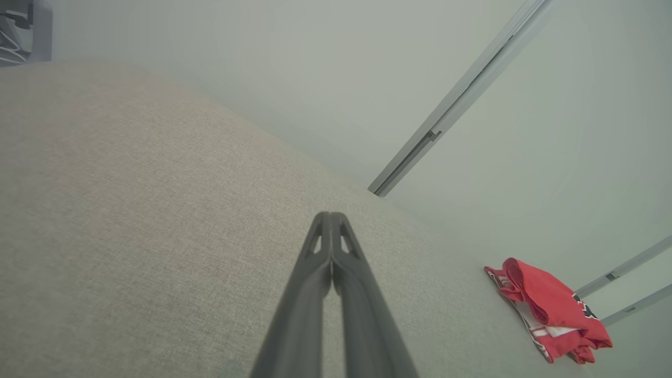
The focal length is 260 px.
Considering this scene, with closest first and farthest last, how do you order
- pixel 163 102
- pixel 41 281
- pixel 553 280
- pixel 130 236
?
pixel 41 281
pixel 130 236
pixel 163 102
pixel 553 280

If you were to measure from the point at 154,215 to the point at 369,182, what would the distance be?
0.616 m

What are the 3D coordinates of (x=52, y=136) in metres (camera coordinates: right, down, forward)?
(-0.237, -0.040, 0.210)

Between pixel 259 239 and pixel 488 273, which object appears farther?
pixel 488 273

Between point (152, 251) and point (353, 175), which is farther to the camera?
point (353, 175)

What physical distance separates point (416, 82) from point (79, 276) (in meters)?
0.642

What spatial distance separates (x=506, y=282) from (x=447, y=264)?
0.503ft

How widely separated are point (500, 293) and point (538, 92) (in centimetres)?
47.0

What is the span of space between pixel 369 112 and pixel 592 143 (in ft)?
1.934

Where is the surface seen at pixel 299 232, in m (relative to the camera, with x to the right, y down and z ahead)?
(-0.036, 0.054, 0.283)

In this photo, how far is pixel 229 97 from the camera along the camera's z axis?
648mm

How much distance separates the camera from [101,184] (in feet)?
0.666

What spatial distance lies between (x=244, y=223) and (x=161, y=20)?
0.583 m

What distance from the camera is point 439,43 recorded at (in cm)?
55.2

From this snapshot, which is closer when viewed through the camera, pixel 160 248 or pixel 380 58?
pixel 160 248

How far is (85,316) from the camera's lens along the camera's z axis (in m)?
0.142

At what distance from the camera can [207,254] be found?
20.8 cm

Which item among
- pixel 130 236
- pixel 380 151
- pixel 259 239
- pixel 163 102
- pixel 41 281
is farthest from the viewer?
pixel 380 151

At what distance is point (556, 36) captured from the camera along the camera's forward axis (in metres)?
0.523

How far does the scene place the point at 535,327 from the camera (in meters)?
0.413

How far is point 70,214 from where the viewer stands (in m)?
0.174

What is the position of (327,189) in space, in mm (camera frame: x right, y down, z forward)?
(-7, 9, 390)

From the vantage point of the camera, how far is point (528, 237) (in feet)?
2.751
